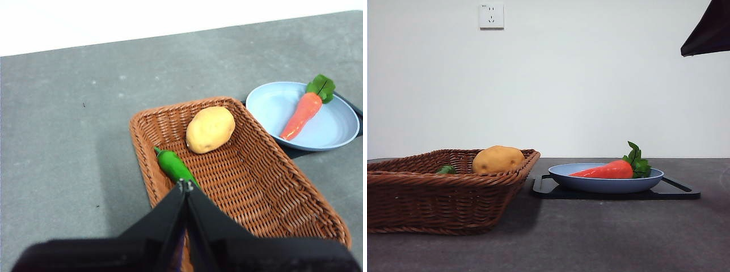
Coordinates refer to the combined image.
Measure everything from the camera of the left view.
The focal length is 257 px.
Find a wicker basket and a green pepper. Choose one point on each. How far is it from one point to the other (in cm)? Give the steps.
Wicker basket: pixel (272, 187), depth ≈ 35.9 cm
Green pepper: pixel (173, 165), depth ≈ 36.3 cm
Difference in the image plane ≈ 14.1 cm
Depth difference = 36.3 − 35.9 = 0.4 cm
Straight-line distance = √(difference in the image plane² + depth difference²) = √(14.1² + 0.4²) = 14.1 cm
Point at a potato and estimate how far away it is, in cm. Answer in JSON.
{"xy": [210, 129], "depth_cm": 38.4}
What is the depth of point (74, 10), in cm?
64.9
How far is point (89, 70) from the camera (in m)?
0.624
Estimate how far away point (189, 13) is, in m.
0.765
